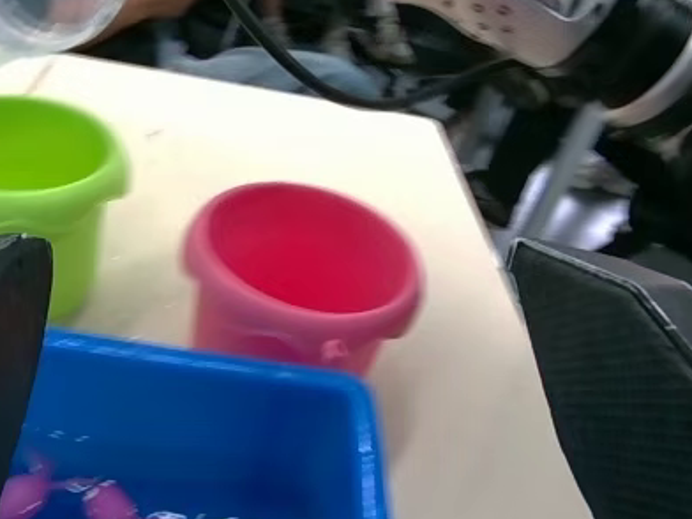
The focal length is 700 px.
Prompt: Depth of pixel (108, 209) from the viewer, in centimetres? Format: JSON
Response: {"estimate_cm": 42.8}

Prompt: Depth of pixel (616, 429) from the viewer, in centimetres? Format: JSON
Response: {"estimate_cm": 7.7}

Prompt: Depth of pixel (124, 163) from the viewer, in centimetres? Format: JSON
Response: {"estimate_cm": 32.4}

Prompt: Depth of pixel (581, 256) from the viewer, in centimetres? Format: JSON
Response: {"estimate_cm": 8.8}

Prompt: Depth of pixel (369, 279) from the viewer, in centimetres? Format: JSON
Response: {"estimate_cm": 33.7}

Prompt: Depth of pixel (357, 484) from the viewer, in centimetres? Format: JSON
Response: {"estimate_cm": 22.9}

